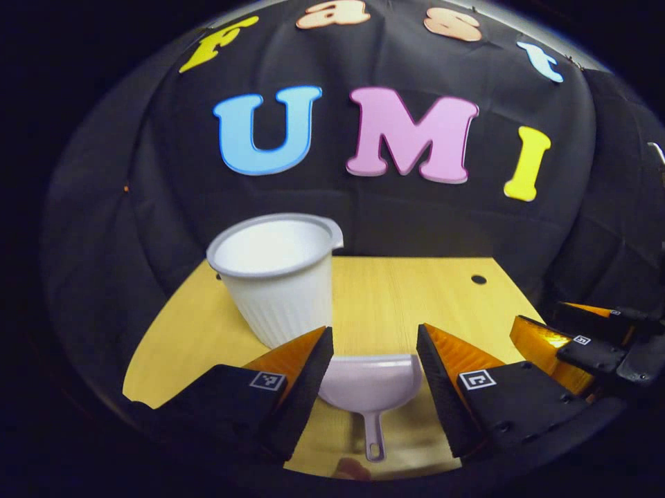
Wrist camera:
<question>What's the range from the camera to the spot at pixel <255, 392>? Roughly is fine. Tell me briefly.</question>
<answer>The z-distance from the camera to the spot at pixel <255, 392> is 6 centimetres.</answer>
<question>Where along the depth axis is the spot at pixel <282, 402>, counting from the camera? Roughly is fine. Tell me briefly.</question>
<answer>Measured from the camera, the spot at pixel <282, 402> is 6 centimetres away.</answer>
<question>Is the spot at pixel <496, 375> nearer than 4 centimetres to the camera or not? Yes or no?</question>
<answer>No.</answer>
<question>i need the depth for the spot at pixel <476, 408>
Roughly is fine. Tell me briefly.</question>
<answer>The range from the camera to the spot at pixel <476, 408> is 4 centimetres.</answer>
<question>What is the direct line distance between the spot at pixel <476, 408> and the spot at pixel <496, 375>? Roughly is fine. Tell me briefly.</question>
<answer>The spot at pixel <476, 408> and the spot at pixel <496, 375> are 2 centimetres apart.</answer>
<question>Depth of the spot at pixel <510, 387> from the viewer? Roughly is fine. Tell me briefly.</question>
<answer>The spot at pixel <510, 387> sits 4 centimetres from the camera.</answer>
